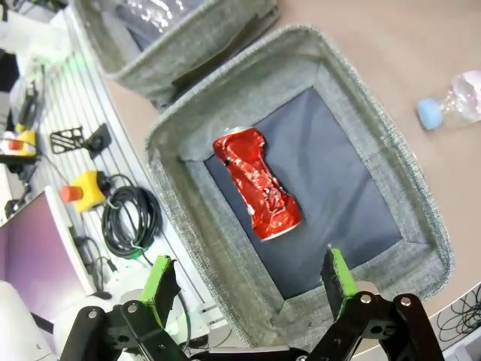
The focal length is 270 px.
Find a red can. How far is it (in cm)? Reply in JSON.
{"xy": [273, 208], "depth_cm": 27.5}
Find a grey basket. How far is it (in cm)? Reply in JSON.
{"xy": [198, 39], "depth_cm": 25.7}
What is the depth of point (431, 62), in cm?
25.0
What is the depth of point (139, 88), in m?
0.284
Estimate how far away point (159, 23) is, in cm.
35.7
